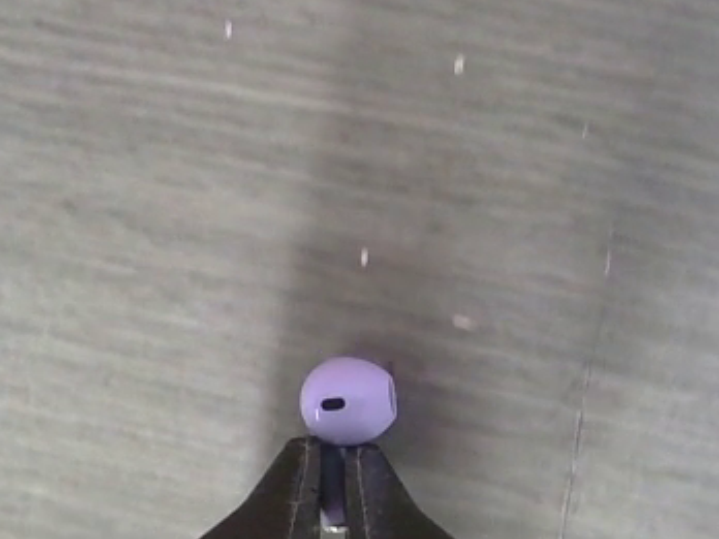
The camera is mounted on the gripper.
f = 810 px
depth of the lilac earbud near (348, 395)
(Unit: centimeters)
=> It's 13.9 cm away.
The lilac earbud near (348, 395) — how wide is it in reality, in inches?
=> 0.6 in
